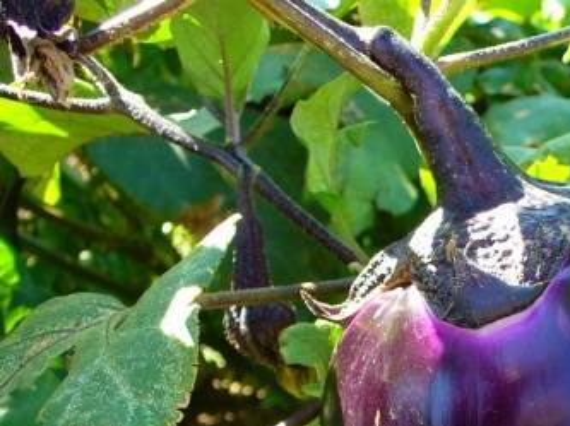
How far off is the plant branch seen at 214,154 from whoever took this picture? roughly 60.3 centimetres
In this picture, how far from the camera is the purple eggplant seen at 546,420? roughly 46.4 centimetres
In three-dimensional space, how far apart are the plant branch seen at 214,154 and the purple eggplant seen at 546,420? roughly 18.5 centimetres
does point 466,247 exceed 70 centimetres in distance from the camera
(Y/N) N
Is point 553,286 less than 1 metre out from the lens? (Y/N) Y
